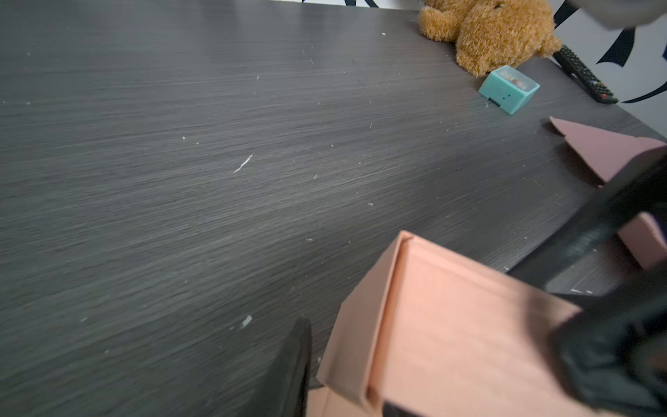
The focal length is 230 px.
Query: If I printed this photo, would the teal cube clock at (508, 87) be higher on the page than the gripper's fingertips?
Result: Yes.
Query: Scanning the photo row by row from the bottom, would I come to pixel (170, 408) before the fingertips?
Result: Yes.
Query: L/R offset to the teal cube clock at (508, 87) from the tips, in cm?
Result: Right 24 cm.
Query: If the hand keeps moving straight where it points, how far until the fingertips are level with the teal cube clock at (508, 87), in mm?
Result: 295 mm.
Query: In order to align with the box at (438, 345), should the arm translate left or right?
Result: Right.
